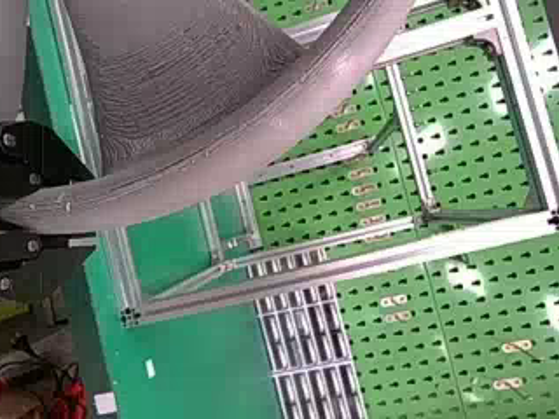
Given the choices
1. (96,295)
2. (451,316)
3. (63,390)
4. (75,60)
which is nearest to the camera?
(96,295)

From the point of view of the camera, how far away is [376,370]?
1176mm

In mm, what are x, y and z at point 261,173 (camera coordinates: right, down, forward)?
(-60, -112, 1184)

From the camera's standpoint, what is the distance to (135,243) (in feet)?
1.426

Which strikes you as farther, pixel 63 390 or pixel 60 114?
pixel 63 390

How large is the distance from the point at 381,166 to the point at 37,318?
1.241m

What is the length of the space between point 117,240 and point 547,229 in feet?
1.354

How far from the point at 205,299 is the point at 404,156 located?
95.5 centimetres

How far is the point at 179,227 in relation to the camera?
0.611 metres

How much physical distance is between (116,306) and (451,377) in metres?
1.108

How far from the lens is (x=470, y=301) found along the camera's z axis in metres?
1.156

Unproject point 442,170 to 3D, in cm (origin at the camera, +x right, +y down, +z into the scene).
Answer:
(48.6, -11.8, 117.0)

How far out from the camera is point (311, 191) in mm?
1203

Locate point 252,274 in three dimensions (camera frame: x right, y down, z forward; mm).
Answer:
(-78, 184, 1056)

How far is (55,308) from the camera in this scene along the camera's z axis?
1.184 meters

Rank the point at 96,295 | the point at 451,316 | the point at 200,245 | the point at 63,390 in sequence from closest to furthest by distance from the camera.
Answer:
1. the point at 96,295
2. the point at 200,245
3. the point at 63,390
4. the point at 451,316

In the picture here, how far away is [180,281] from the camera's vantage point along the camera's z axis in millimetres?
550

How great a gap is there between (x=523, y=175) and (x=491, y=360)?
550 mm

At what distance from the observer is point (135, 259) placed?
0.424 metres

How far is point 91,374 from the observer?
0.342 metres

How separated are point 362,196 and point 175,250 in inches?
29.76

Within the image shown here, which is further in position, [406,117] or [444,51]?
[444,51]

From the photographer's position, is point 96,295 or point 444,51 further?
point 444,51
